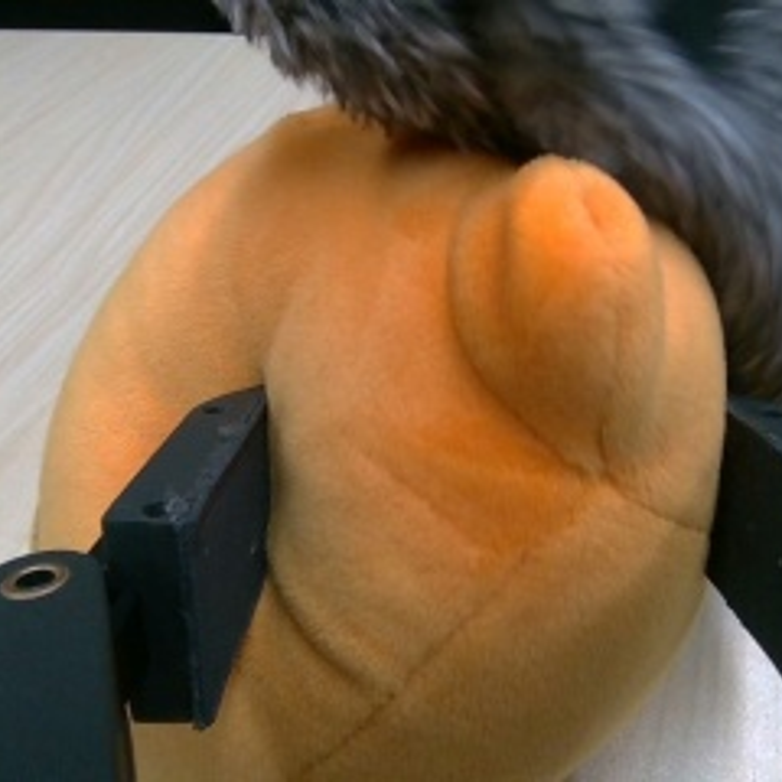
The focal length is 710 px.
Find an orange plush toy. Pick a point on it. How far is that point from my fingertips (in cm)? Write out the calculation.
Where the fingertips would meet: at (480, 438), depth ≈ 11.4 cm
Orange plush toy: at (457, 304), depth ≈ 9.1 cm
Ahead = object depth - fingertip depth = 9.1 - 11.4 = -2.3 cm
Right of the fingertips ≈ -0.5 cm
Down from the fingertips ≈ -1.9 cm
Total distance = √(ahead² + right² + down²) = √((-2.3)² + (-0.5)² + (-1.9)²) = 3.0 cm
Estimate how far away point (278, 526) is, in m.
0.089
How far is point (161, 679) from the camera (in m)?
0.070
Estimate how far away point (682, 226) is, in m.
0.100
